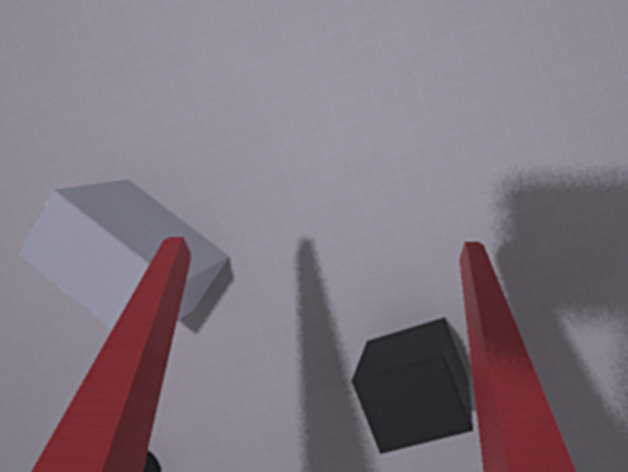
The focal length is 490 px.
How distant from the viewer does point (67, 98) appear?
0.779 feet

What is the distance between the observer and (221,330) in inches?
9.45

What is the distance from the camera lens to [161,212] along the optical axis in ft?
0.751

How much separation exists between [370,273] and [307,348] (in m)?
0.047

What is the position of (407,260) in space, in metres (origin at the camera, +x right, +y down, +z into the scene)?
(0.041, 0.010, 0.210)

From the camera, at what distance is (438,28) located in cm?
18.7

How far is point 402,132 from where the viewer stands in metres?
0.199

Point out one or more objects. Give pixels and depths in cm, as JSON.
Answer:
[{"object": "block", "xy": [112, 246], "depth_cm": 19.3}]

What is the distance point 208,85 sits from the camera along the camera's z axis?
218mm

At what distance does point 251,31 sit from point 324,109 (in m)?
0.046

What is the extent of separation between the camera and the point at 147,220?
0.709 ft

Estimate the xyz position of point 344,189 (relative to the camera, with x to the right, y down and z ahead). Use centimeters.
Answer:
(1.3, -2.0, 21.1)

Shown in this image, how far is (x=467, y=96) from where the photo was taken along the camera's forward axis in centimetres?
18.9
